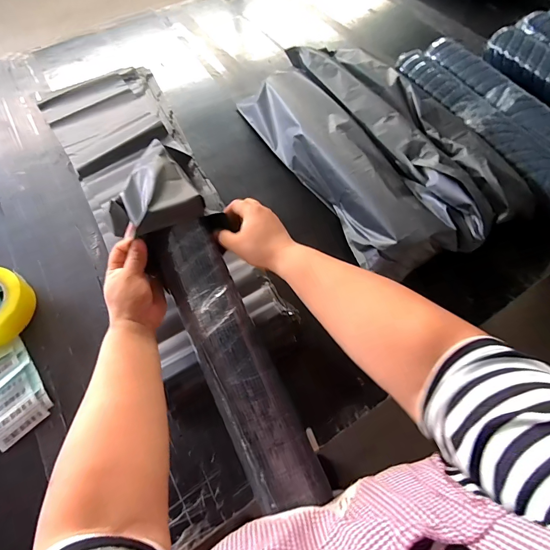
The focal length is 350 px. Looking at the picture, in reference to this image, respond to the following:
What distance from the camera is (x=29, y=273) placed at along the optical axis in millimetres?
595

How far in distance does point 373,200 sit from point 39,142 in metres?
0.734

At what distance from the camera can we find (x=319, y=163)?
26.28 inches

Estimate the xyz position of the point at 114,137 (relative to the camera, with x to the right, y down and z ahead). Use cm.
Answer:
(-35.3, -30.2, 72.4)

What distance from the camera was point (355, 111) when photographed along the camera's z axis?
66.8 cm

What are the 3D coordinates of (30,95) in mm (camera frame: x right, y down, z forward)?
(-618, -455, 813)

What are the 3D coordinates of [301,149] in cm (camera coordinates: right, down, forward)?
(5.2, -25.5, 68.8)

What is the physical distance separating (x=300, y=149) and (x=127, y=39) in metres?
0.663

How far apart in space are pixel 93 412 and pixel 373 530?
0.264m

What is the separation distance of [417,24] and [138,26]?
2.827 ft

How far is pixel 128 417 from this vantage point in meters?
0.349

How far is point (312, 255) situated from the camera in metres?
0.423

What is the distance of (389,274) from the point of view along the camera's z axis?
1.940ft

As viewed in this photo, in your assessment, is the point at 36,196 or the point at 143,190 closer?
the point at 143,190

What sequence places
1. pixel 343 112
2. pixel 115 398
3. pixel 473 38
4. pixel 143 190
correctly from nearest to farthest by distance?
1. pixel 115 398
2. pixel 143 190
3. pixel 343 112
4. pixel 473 38

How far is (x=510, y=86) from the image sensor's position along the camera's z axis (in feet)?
2.491

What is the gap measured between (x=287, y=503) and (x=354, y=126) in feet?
2.014

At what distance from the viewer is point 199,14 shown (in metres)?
1.005

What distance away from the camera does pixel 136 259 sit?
437 millimetres

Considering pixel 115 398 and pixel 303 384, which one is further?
pixel 303 384

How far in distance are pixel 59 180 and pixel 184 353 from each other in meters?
0.486

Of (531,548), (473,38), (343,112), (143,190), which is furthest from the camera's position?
(473,38)

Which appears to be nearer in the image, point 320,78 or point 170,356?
point 170,356
